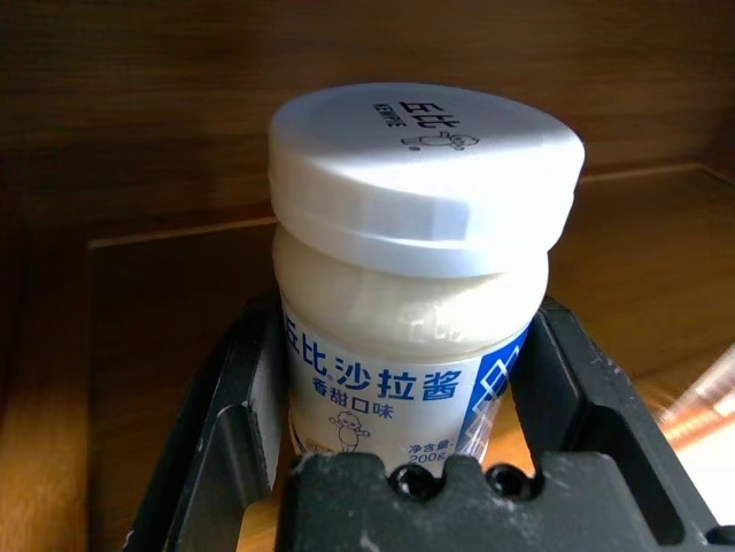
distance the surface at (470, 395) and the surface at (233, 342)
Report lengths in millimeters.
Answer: Roughly 43 mm in a straight line.
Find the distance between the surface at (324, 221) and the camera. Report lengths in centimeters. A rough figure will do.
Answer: Looks like 6 cm.
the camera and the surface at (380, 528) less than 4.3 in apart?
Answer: yes
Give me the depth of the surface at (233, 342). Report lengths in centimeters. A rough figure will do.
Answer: 8 cm.
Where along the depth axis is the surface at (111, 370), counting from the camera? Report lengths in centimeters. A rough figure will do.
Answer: The camera is 15 cm from the surface at (111, 370).
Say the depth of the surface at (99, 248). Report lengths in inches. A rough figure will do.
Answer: Somewhere near 8 in.
